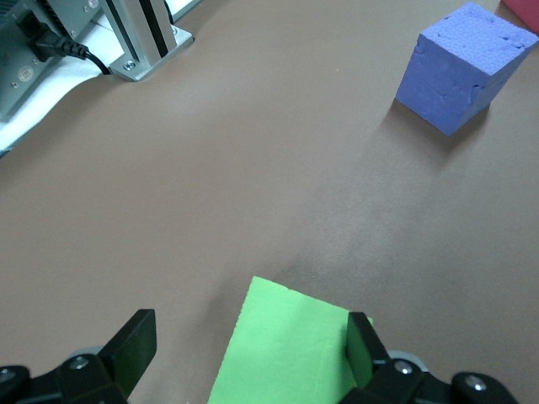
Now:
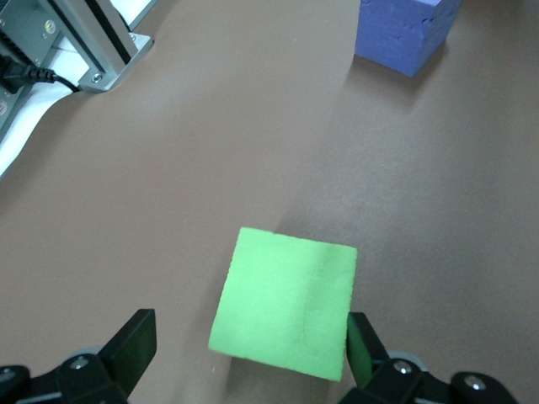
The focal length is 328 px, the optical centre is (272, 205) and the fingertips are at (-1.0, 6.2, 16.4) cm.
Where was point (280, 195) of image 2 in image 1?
[291, 232]
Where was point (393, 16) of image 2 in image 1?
[444, 73]
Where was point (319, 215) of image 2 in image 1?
[326, 263]
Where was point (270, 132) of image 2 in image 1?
[294, 162]
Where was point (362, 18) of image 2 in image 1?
[411, 66]
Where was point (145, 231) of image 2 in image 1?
[148, 236]
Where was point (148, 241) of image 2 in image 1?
[150, 248]
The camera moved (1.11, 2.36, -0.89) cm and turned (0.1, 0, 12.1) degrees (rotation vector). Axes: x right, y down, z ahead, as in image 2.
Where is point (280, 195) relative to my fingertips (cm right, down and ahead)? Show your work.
In image 1: (291, 232)
Lens distortion: small
With the camera's turn undone = (291, 232) rotated by (-0.1, 0, -12.1) degrees = (296, 228)
Parallax in y = 228 - 195 = 33 px
Pixels from centre = 228 - 205 = 23 px
Depth = (focal length * move down - pixels from centre * move ahead) / parallax = (328 * 2.36 - 23 * (-0.89)) / 33 = (774.08 - (-20.47)) / 33 = 794.55 / 33 = 24.1 cm
Right of the camera = (x - centre x) * depth / focal length = (280 - 272) * 24.1 / 328 = 0.6 cm
Down from the camera = (y - centre y) * depth / focal length = (195 - 205) * 24.1 / 328 = -0.7 cm
From the fingertips = (right, down, depth) - fingertips = (0.6, -0.7, 24.1) - (-1.0, 6.2, 16.4) = (1.6, -6.9, 7.7) cm
Between the fingers? no
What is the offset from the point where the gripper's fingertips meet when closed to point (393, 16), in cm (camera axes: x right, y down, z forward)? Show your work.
In image 1: (444, 73)
Lens distortion: small
With the camera's turn undone = (444, 73) rotated by (-0.1, 0, -12.1) degrees = (412, 41)
Parallax in y = 41 - 16 = 25 px
Pixels from centre = 41 - 205 = -164 px
Depth = (focal length * move down - pixels from centre * move ahead) / parallax = (328 * 2.36 - (-164) * (-0.89)) / 25 = (774.08 - 145.96) / 25 = 628.12 / 25 = 25.1 cm
Right of the camera: about 9.4 cm
Down from the camera: about -14.7 cm
From the fingertips = (right, down, depth) - fingertips = (9.4, -14.7, 25.1) - (-1.0, 6.2, 16.4) = (10.4, -20.9, 8.7) cm
Between the fingers? no
